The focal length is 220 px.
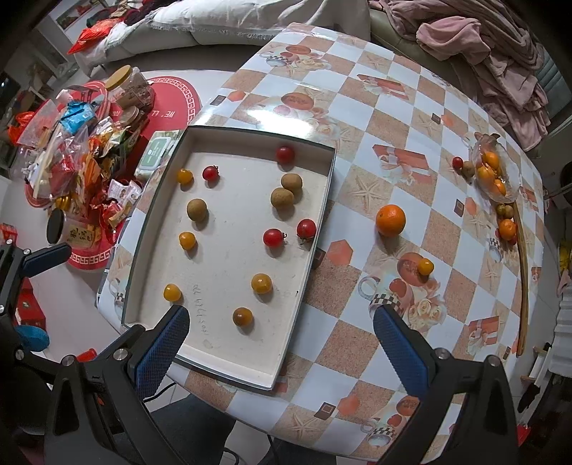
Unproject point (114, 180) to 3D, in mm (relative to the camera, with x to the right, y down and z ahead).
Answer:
(-447, -171, 449)

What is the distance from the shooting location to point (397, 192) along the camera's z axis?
265 millimetres

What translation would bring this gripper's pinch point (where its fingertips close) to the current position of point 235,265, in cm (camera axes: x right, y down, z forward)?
(-5.5, -1.1, 12.9)

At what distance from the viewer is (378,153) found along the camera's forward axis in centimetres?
27.5

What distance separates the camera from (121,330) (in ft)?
0.834

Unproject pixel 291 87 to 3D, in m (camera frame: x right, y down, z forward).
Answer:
(0.019, -0.264, 0.303)

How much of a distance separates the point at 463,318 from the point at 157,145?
726 mm

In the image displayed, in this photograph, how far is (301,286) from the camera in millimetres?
244

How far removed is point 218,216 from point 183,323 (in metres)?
0.185

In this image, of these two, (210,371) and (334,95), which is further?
(334,95)

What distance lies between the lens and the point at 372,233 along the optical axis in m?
0.259

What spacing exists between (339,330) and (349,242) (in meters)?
0.107

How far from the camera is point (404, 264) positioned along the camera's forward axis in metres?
0.250

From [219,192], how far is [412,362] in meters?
0.271

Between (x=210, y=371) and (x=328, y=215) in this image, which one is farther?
(x=328, y=215)

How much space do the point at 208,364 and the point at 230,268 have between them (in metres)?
0.123

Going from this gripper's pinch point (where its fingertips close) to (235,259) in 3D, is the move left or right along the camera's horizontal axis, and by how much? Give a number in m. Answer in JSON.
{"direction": "left", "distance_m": 0.055}

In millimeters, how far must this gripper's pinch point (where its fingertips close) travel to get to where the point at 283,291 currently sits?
123

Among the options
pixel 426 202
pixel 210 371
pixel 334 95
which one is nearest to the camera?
pixel 210 371

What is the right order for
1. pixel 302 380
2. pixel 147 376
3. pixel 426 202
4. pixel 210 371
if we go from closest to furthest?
pixel 147 376 → pixel 210 371 → pixel 302 380 → pixel 426 202

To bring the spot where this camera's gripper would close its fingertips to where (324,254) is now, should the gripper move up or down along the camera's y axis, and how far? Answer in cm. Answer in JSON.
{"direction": "up", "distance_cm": 2.4}

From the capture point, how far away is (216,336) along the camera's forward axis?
24.5 centimetres

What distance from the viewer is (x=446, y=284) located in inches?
9.45

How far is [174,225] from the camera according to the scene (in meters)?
0.271

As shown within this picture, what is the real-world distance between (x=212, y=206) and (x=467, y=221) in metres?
0.380

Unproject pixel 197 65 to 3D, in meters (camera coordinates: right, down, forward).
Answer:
(-0.559, -1.194, 1.029)

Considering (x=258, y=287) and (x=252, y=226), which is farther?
(x=252, y=226)
